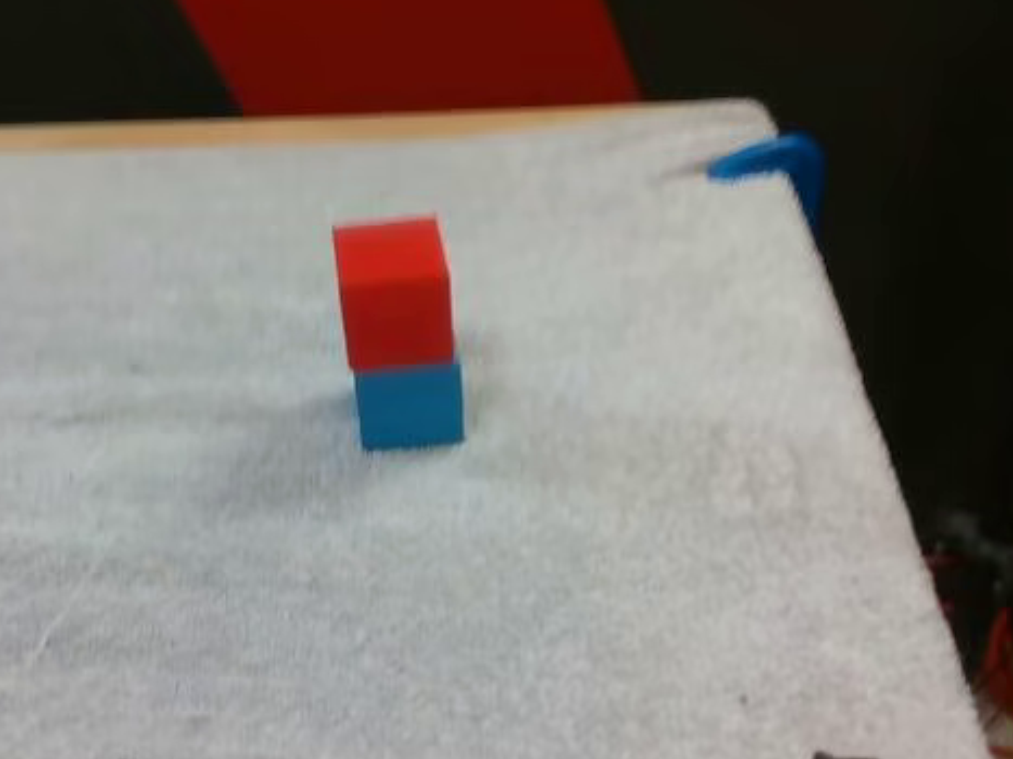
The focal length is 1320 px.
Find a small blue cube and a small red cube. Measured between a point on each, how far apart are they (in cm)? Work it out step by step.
Small blue cube: at (408, 404), depth ≈ 49.4 cm
Small red cube: at (393, 274), depth ≈ 45.8 cm
Offset in the image plane ≈ 4.3 cm
Depth offset = 49.4 - 45.8 = 3.6 cm
Total distance = sqrt(offset in the image plane^2 + depth offset^2) = sqrt(4.3^2 + 3.6^2) = 5.6 cm
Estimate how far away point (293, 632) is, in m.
0.442
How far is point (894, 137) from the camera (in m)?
1.019
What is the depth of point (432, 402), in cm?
49.4
